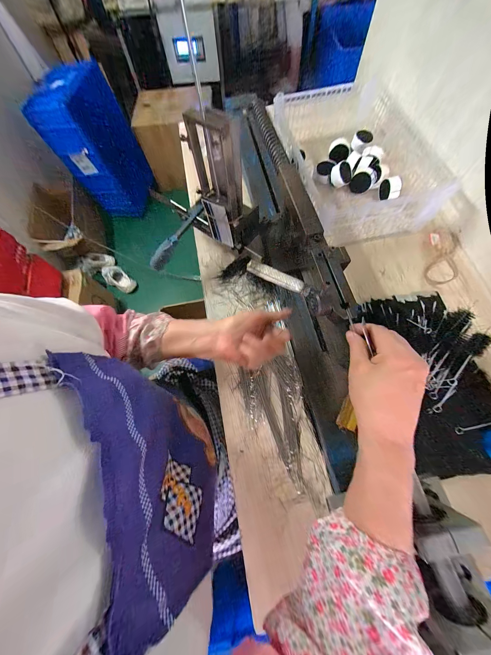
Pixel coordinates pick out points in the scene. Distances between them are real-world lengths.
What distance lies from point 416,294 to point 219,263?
1.417 ft

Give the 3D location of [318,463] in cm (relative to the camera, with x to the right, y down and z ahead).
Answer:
(12.4, 23.0, 36.4)

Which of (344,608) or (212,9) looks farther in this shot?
(212,9)

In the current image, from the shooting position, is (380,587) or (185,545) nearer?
(380,587)

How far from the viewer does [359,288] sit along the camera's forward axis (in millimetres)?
477

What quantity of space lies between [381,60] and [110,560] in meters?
0.963

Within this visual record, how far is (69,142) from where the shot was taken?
3.697 ft

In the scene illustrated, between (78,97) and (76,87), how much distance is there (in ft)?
0.199

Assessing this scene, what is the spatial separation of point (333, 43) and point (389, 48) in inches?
51.51

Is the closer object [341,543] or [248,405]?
[341,543]

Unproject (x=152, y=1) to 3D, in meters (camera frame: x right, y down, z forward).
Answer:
(-0.436, -1.537, 1.010)

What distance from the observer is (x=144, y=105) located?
1207 millimetres

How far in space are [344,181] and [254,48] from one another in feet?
4.934

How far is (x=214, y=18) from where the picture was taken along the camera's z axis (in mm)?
1043

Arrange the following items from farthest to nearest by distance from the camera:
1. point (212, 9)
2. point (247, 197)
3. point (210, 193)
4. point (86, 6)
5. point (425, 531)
1. point (86, 6)
2. point (212, 9)
3. point (247, 197)
4. point (210, 193)
5. point (425, 531)

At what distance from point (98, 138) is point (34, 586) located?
5.634 feet

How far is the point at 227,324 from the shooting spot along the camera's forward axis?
0.319m

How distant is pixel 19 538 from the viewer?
4.61 inches

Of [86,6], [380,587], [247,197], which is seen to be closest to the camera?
[380,587]

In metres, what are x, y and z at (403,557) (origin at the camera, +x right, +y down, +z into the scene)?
(0.123, 0.180, 0.168)

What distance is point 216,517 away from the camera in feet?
1.196

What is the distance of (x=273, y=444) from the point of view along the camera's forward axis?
37.9cm

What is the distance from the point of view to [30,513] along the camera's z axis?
125 millimetres
